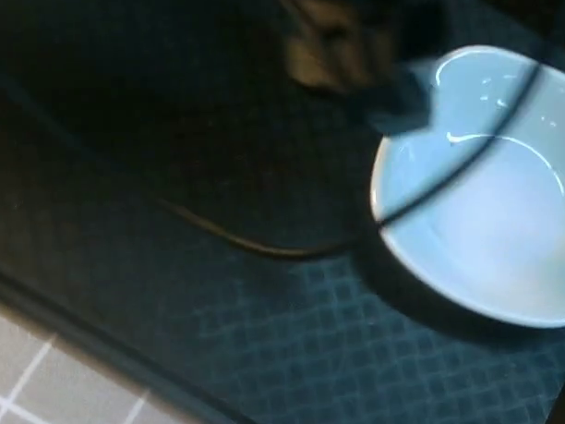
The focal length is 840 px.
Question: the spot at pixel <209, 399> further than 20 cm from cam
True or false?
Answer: true

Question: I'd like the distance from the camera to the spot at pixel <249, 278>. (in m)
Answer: 0.387 m

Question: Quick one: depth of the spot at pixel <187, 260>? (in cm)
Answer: 38.9 cm

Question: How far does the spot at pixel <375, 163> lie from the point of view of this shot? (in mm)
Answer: 407 mm

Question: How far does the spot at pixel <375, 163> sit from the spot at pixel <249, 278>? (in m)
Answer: 0.083 m

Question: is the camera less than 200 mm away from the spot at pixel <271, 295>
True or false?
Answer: false

